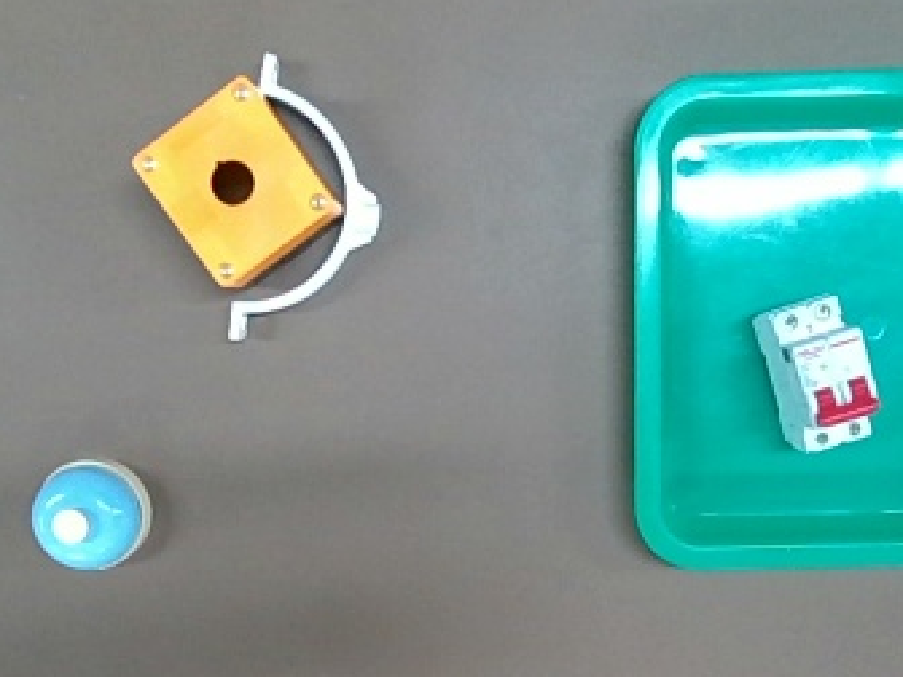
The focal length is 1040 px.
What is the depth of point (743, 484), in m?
0.596
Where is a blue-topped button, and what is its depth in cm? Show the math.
Position in the image: (95, 503)
Opposite edges: (50, 555), (132, 473)
Size in pixels = √((132 - 50)² + (555 - 473)²) = 116 px
Physical size ≈ 6.3 cm
Distance from the camera = focal length · physical size / size in pixels = 1040 · 6.3 / 116 = 56.5 cm
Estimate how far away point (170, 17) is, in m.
0.559
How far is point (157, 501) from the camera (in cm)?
60.6
